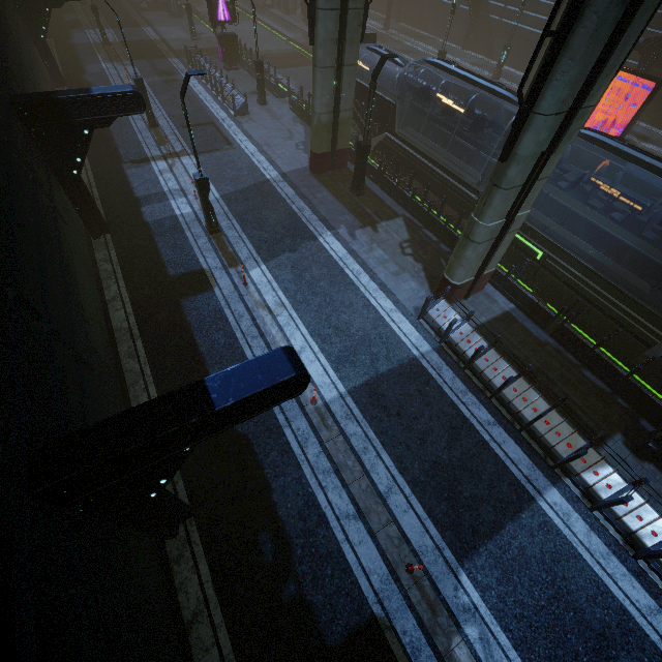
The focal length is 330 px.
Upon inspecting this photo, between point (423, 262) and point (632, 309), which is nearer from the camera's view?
point (632, 309)

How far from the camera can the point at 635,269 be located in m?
12.6

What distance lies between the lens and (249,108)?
2283cm

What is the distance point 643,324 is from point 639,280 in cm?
142

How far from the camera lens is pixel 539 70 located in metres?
7.07

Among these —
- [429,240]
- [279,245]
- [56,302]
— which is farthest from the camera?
[429,240]

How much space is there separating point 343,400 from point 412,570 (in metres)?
4.45

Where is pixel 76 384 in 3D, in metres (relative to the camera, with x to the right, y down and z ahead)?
(-4.84, 1.01, 6.28)

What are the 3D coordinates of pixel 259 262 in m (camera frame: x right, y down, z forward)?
(-2.94, -2.82, 13.55)

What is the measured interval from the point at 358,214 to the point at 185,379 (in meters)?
10.9

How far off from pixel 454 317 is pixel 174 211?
1307 cm

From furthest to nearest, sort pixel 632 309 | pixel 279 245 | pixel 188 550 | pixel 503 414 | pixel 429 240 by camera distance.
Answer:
pixel 429 240 → pixel 279 245 → pixel 632 309 → pixel 503 414 → pixel 188 550

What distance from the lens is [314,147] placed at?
1688 cm

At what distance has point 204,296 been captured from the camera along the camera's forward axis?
1224 centimetres

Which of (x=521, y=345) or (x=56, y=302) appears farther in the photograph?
(x=521, y=345)

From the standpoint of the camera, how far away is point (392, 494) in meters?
8.60

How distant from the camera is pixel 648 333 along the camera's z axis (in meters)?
10.8

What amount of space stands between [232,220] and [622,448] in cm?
1651

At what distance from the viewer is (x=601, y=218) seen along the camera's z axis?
1095 cm

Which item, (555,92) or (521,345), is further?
(521,345)

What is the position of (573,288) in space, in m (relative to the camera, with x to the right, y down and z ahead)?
(9.02, -1.60, 12.30)

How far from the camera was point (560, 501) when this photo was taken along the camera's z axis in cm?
880

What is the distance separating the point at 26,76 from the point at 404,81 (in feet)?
57.6
